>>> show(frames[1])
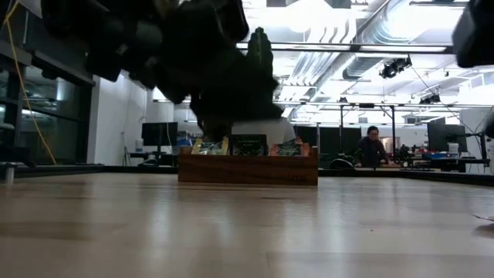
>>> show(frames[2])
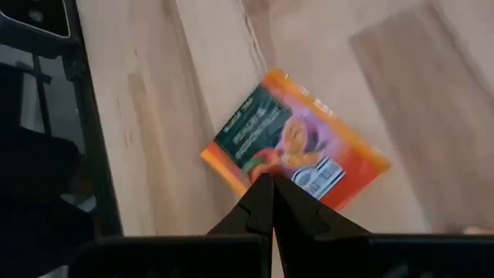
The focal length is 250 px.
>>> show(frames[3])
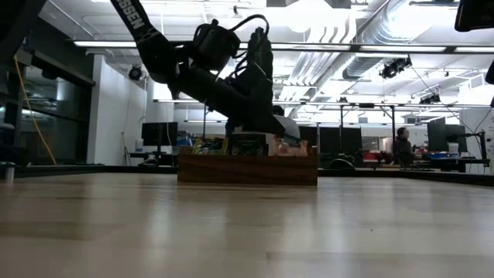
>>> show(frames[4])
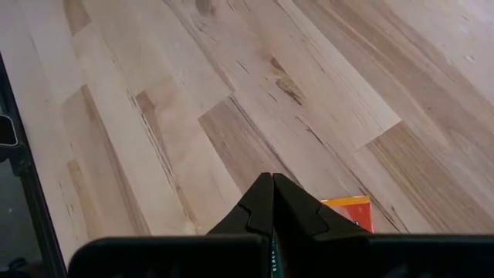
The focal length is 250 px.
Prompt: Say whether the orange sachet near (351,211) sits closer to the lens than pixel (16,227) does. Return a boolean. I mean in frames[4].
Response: True

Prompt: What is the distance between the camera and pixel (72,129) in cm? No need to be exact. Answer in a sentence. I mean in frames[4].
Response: In camera coordinates, pixel (72,129) has a depth of 26 centimetres.

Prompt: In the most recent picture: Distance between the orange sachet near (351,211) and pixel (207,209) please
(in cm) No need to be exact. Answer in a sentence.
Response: Measured point to point, the orange sachet near (351,211) and pixel (207,209) are 11 centimetres apart.

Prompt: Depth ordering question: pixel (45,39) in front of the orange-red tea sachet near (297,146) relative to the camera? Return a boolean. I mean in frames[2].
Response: False

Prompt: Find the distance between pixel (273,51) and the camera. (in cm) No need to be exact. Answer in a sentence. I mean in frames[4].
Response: From the lens, pixel (273,51) is about 22 centimetres away.

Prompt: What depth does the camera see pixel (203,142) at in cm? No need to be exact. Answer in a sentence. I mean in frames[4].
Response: The depth of pixel (203,142) is 22 centimetres.

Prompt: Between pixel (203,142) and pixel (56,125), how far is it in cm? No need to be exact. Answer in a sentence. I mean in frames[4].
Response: Pixel (56,125) and pixel (203,142) sit about 18 centimetres from each other.

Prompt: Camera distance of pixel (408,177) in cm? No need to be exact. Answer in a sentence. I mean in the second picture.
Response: From the lens, pixel (408,177) is about 11 centimetres away.

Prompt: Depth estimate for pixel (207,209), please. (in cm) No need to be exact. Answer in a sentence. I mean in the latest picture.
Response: From the lens, pixel (207,209) is about 21 centimetres away.

